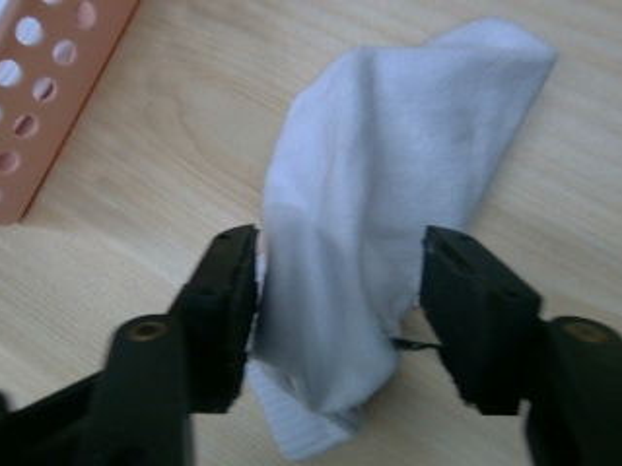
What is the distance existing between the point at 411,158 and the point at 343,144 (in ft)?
0.063

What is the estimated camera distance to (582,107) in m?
0.141

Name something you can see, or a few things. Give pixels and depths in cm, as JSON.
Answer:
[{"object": "pale blue-white cloth sock", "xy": [383, 224], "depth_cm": 11.6}]

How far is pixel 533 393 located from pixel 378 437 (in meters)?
0.094

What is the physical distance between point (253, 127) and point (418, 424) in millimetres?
123

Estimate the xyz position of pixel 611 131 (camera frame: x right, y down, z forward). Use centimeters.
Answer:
(9.8, -3.3, 13.9)

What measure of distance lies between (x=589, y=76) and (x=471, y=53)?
6.0 cm

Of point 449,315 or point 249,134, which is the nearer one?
point 449,315

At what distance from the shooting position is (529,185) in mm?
143

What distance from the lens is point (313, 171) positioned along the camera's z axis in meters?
0.103

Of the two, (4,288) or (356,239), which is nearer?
(356,239)

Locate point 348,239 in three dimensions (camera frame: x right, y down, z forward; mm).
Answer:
(9, 2, 97)

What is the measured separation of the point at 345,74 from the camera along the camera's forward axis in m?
0.119

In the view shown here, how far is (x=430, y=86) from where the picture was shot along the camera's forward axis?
10.8 centimetres

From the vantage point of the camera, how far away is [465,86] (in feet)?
0.364

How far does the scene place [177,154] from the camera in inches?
6.43

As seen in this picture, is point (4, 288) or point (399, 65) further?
point (4, 288)

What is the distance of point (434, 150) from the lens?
4.47 inches
